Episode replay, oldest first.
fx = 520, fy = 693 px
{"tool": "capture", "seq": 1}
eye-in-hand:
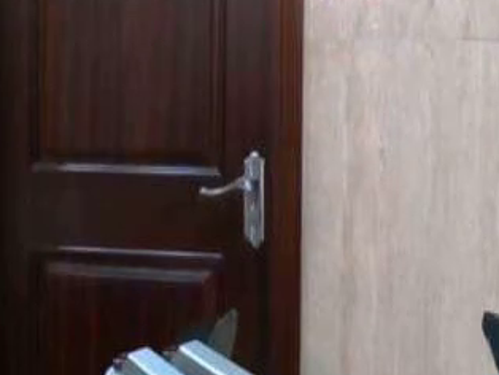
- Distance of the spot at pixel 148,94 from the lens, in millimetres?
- 1144 millimeters
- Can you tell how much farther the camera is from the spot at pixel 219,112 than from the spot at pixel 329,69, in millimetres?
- 158 millimeters
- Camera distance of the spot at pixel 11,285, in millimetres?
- 1244 millimeters
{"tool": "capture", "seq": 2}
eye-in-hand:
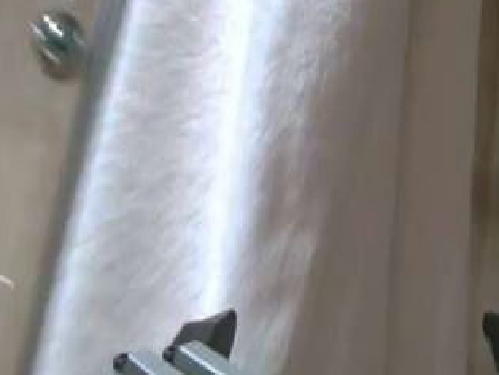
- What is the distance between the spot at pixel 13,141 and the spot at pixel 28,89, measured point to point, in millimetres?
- 79 millimeters
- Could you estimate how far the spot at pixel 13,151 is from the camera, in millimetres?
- 1032 millimeters
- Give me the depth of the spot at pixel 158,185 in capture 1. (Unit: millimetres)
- 1149 millimeters
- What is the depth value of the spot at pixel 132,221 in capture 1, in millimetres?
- 1167 millimeters
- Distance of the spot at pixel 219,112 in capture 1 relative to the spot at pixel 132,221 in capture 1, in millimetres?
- 262 millimeters
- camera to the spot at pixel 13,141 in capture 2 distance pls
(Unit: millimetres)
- 1035 millimeters
